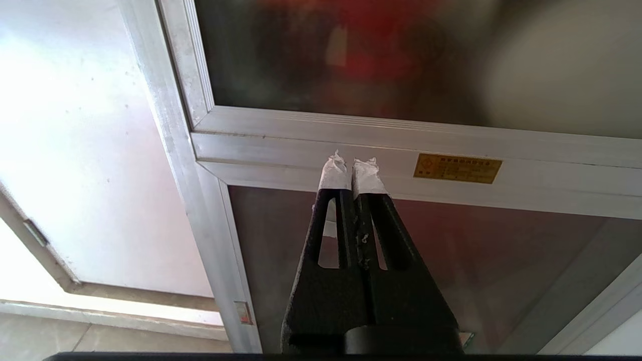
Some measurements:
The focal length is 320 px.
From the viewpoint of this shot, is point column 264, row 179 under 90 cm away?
Yes
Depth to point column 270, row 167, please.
38.4 cm
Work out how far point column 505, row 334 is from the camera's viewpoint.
55.4 cm
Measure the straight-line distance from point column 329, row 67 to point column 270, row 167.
13.7 cm
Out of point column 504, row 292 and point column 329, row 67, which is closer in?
Point column 329, row 67
